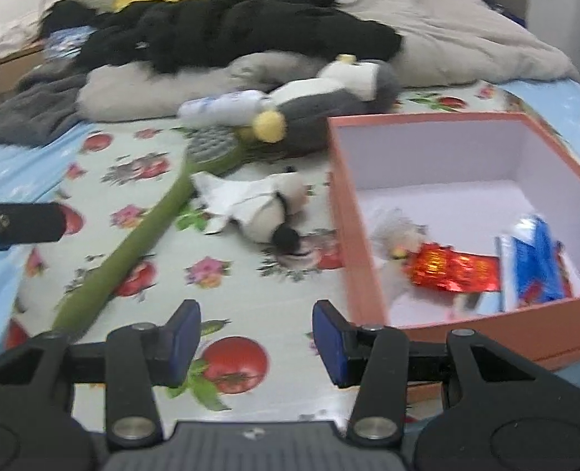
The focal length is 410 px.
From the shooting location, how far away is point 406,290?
1.489 ft

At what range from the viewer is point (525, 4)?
1638 millimetres

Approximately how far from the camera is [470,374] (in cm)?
7.2

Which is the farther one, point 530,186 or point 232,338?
point 530,186

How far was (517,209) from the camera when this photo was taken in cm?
54.5

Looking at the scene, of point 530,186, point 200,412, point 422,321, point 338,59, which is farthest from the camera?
point 338,59

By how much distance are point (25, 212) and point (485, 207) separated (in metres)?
0.57

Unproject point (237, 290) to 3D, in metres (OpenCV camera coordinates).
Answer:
(-0.061, 0.065, 0.478)

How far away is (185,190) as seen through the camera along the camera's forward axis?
0.60 m

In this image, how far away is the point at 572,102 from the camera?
0.83 meters

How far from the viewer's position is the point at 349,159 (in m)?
0.57

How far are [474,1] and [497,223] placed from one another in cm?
115.0

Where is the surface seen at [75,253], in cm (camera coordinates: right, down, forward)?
(-30.0, 2.9, 52.4)

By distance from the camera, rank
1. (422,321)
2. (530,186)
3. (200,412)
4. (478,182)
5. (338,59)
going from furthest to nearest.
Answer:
1. (338,59)
2. (478,182)
3. (530,186)
4. (422,321)
5. (200,412)

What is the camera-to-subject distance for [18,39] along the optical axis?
4.861ft

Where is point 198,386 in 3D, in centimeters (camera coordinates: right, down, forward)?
(-8.8, 15.0, 38.0)

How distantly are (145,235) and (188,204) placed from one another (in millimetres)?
99

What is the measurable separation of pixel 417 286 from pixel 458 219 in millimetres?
149

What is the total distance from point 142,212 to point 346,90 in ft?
1.29

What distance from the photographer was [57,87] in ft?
3.12

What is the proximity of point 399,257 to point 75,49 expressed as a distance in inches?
64.73

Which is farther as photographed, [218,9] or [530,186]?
[218,9]

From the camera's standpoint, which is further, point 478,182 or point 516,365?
point 478,182
